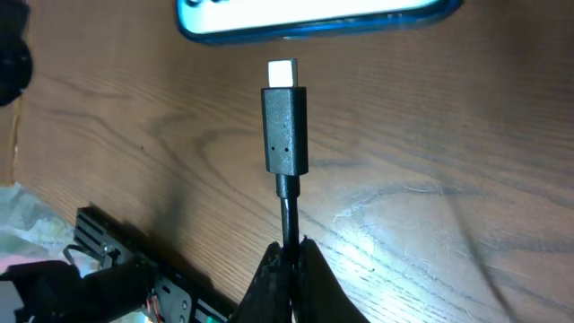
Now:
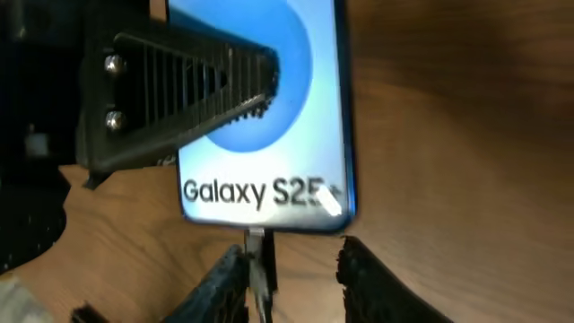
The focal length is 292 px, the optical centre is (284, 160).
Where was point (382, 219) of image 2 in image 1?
[410, 100]
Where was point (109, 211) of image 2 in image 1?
[102, 111]
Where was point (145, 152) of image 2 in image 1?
moved
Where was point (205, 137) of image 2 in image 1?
out of view
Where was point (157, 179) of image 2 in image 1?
[150, 71]
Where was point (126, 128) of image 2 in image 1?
moved
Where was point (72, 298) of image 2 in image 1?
[75, 199]
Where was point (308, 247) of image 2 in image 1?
[323, 135]
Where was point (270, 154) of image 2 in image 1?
out of view
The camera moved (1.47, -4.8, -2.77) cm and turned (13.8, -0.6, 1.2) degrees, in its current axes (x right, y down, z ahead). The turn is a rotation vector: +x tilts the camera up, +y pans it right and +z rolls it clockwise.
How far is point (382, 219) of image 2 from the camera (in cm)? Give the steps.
In image 1: (410, 100)
Lens distortion: small
Without the rotation = (410, 100) rotated by (-13.8, 0.6, -1.2) degrees = (410, 168)
Shift in y = 168 - 219 = -51 px
Pixels from centre = 168 - 160 = 8 px
Depth = (focal length * move down - pixels from centre * move ahead) / shift = (292 * (-4.8) - 8 * (-2.77)) / (-51) = (-1401.6 - (-22.16)) / (-51) = -1379.44 / (-51) = 27.0 cm
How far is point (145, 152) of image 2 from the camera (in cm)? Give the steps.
In image 1: it moved, so can't triangulate
Depth by eye ~ 10.6 cm
